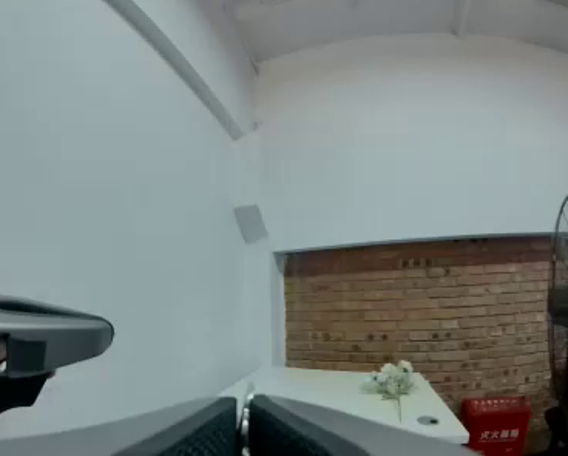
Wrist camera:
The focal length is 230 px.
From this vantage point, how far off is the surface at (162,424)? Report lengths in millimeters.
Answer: Approximately 54 millimeters.
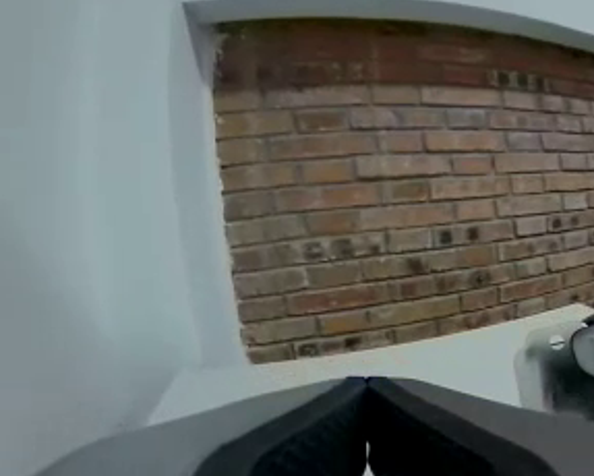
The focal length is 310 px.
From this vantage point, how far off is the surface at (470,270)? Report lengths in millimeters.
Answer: Approximately 714 millimeters.
